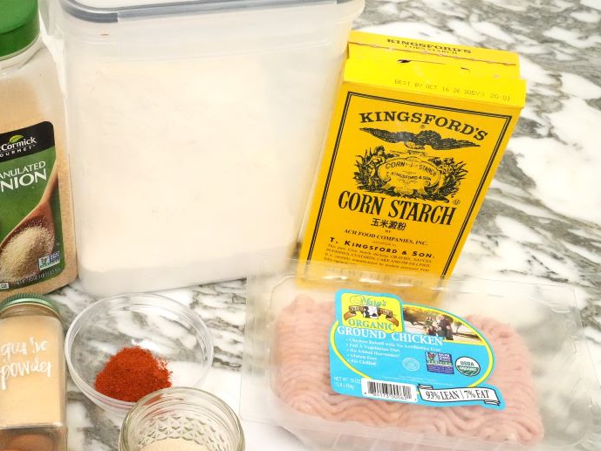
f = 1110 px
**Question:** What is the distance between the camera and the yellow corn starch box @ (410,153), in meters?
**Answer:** About 0.659 meters.

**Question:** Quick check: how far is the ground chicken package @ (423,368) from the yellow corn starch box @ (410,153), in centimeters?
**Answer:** About 12.8 centimeters.

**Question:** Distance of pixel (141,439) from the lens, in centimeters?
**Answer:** About 62.8 centimeters.

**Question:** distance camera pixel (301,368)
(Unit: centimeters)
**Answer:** About 64.5 centimeters.

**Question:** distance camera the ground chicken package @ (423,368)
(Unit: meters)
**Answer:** About 0.645 meters.

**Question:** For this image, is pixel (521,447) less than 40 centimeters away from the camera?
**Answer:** Nope.

